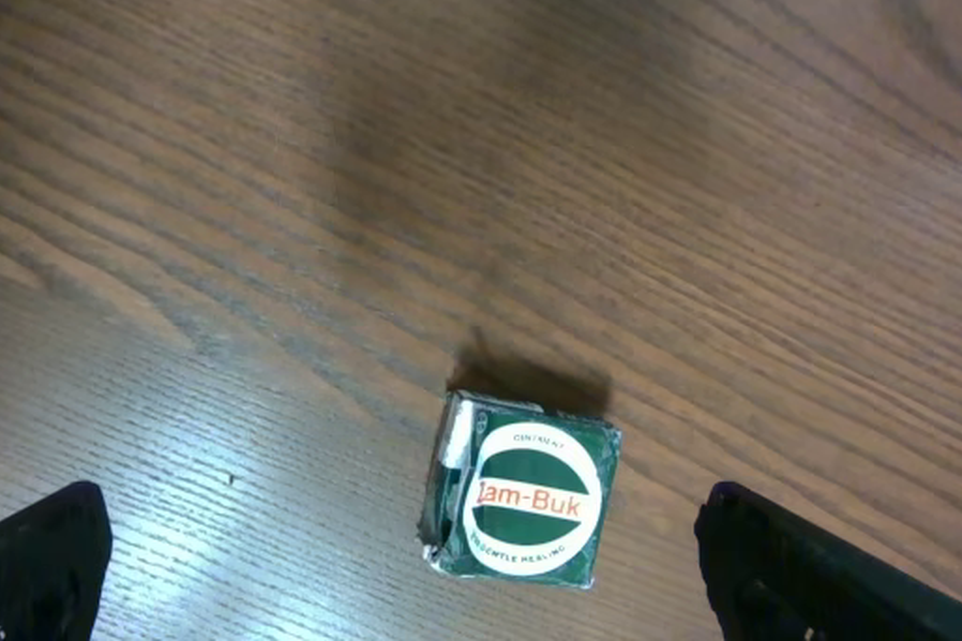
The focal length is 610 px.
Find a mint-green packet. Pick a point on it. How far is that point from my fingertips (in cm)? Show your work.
Where the fingertips would meet: at (392, 519), depth ≈ 9.5 cm
Mint-green packet: at (520, 480), depth ≈ 21.7 cm
Forward = object depth − fingertip depth = 21.7 − 9.5 = 12.2 cm
Right of the fingertips ≈ 4.4 cm
Down from the fingertips ≈ 2.9 cm
Straight-line distance = √(forward² + right² + down²) = √(12.2² + 4.4² + 2.9²) = 13.3 cm
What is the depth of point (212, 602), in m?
0.24
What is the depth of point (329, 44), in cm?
23.2
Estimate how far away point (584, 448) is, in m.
0.22
